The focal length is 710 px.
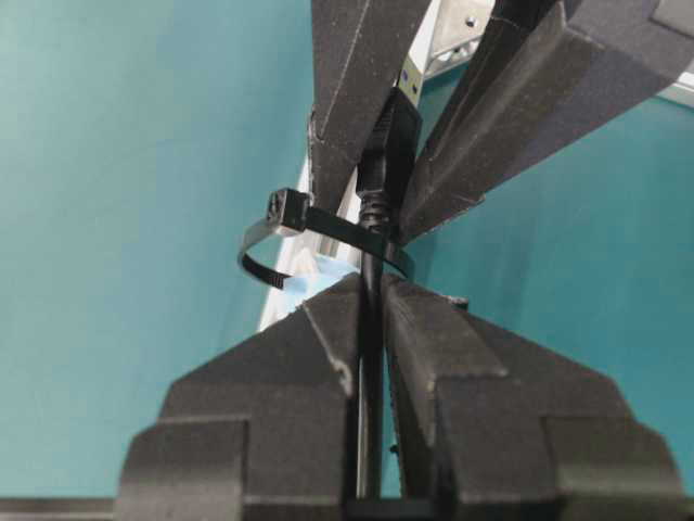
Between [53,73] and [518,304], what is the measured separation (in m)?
0.18

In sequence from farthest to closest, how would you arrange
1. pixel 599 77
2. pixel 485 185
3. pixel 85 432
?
pixel 85 432
pixel 485 185
pixel 599 77

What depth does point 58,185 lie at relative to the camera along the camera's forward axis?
0.23m

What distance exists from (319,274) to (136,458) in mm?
129

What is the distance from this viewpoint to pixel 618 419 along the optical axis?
0.07 meters

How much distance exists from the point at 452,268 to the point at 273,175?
0.07 meters

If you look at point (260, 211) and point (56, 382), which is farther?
point (260, 211)

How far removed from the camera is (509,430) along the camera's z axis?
0.238 feet

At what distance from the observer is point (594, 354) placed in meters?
0.24

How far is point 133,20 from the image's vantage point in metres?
0.25

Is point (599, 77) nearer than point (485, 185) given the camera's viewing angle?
Yes

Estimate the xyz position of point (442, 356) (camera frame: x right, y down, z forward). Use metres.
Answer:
(0.013, 0.011, 0.090)

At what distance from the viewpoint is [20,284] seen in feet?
0.71

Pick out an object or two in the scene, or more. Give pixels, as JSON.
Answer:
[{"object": "wire", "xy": [371, 326]}]

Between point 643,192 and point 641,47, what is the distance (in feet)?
0.63

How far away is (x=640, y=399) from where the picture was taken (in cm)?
23.9

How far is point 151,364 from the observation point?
21.7cm

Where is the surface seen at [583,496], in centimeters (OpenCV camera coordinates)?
(2.2, 2.1, 6.5)
